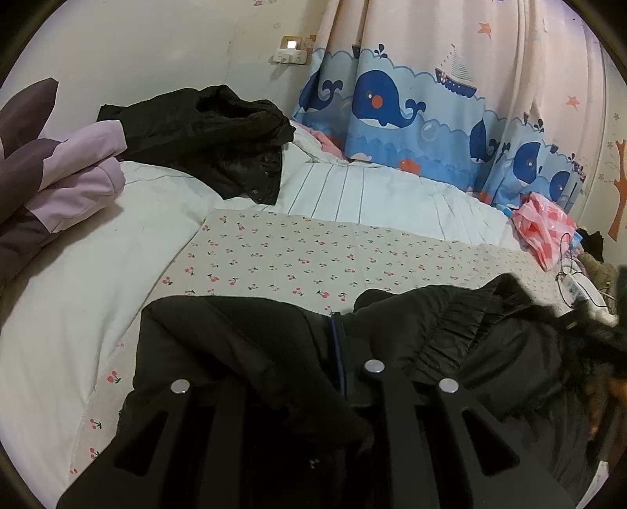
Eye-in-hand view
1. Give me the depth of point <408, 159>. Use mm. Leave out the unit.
851
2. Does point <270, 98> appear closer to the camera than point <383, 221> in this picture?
nope
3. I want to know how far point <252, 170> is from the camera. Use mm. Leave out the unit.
529
